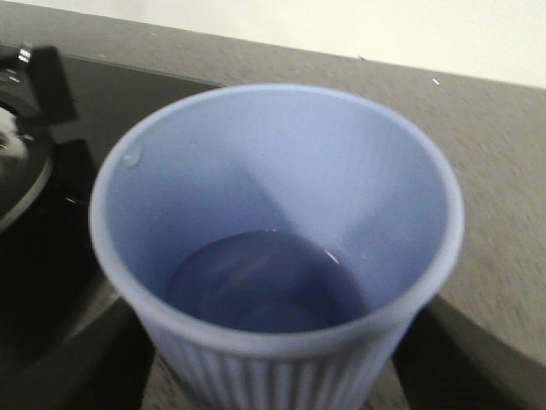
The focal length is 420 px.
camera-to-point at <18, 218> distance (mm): 223
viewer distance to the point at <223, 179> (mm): 138
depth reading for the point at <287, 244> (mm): 156
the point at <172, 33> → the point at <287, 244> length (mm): 343
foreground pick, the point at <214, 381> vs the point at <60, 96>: point at <214, 381>
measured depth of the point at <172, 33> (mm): 425
